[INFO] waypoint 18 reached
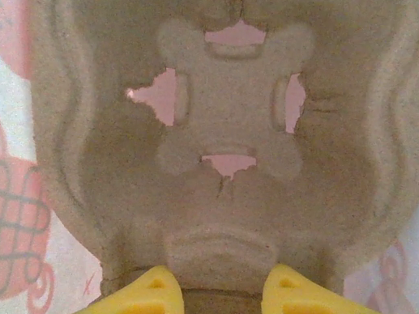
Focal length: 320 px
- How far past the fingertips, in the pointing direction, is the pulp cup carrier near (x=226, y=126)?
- around 4.3 cm
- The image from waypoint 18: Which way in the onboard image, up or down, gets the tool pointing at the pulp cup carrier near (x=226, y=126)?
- up
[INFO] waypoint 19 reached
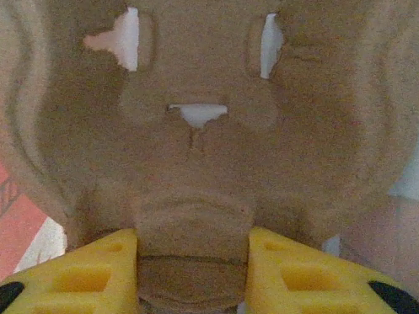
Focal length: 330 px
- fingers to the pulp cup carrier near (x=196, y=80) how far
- around 4.9 cm
